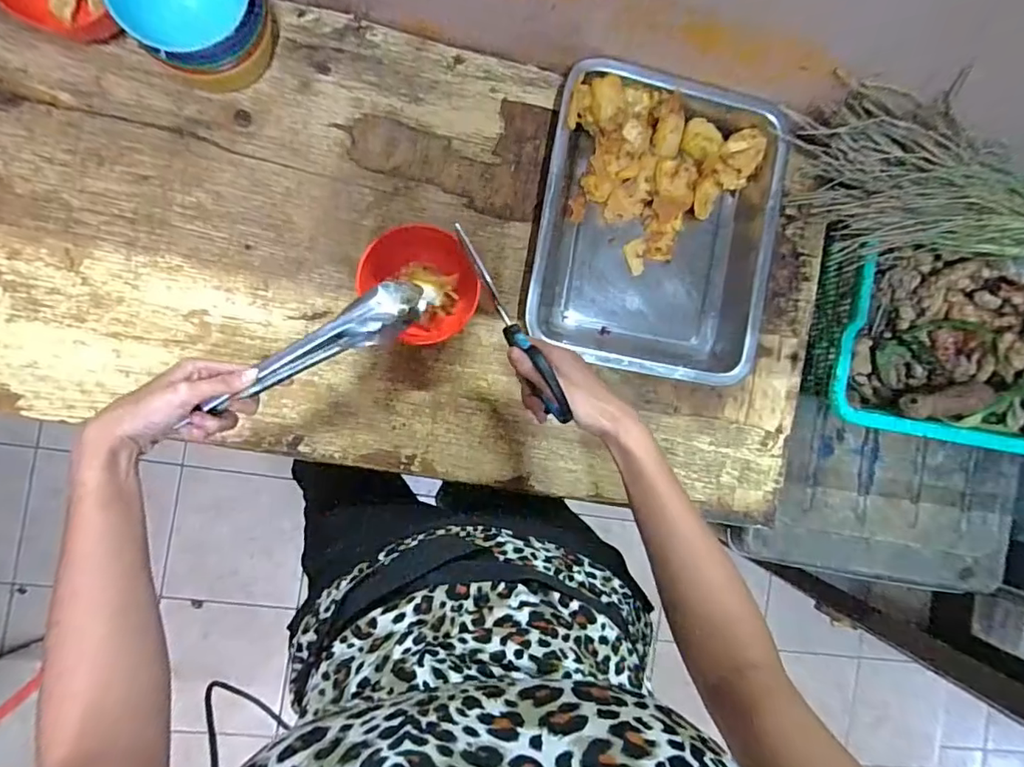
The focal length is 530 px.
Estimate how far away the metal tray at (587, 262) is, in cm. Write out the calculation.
Edges: (684, 77), (631, 370)
Real size ≈ 31.3 cm
Apparent size = √((684 - 631)² + (370 - 77)²) = 298 px
Depth = focal length × real size / apparent size = 530 × 31.3 / 298 = 55.7 cm
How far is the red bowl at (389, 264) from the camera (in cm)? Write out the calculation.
Edges: (354, 285), (481, 285)
Real size ≈ 12.5 cm
Apparent size = 481 - 354 = 127 px
Depth = focal length × real size / apparent size = 530 × 12.5 / 127 = 52.2 cm
